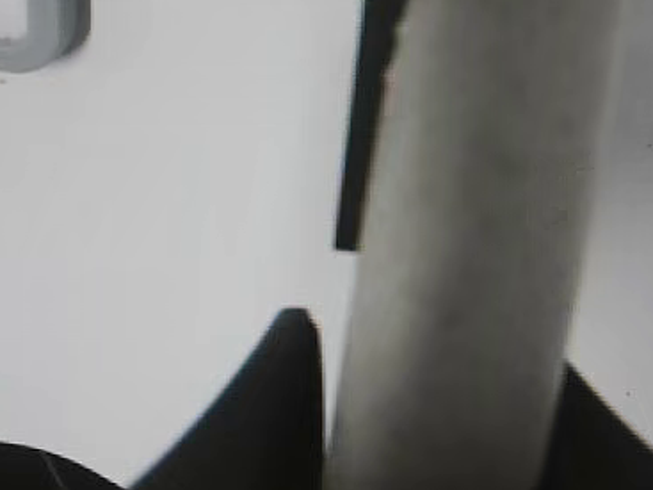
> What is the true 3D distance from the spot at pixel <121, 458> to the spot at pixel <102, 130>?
~12cm
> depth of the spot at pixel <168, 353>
~26cm
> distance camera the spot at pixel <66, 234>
~24cm
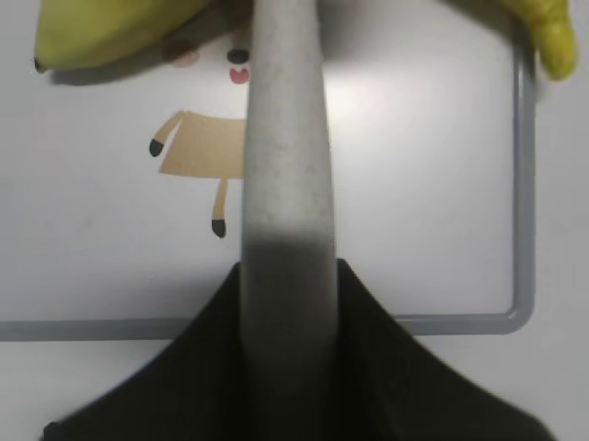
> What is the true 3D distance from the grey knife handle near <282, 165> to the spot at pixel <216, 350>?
~4cm
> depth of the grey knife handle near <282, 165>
~9cm
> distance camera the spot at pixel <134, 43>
~16cm
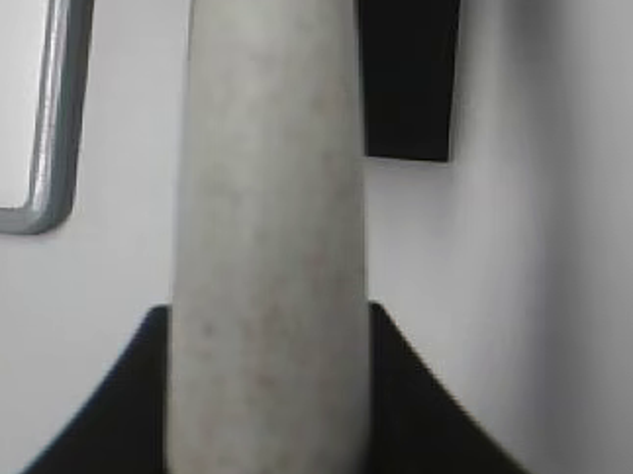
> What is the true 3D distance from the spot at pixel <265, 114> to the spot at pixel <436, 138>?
~19cm
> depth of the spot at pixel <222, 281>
~9cm
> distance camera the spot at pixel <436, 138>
~28cm
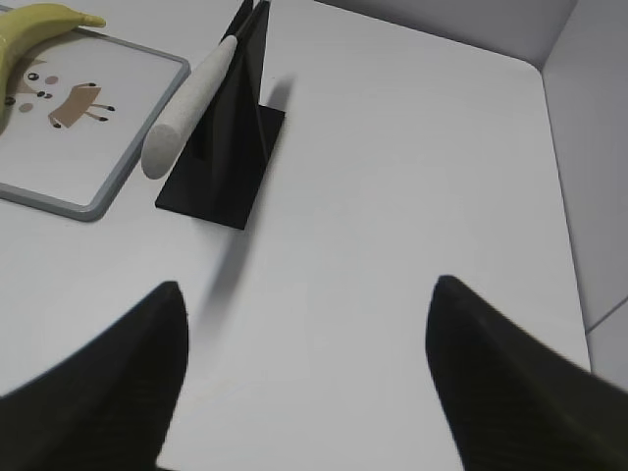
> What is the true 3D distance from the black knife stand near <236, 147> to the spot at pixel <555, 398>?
~38cm
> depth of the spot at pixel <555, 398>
~7cm
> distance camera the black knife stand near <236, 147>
~42cm
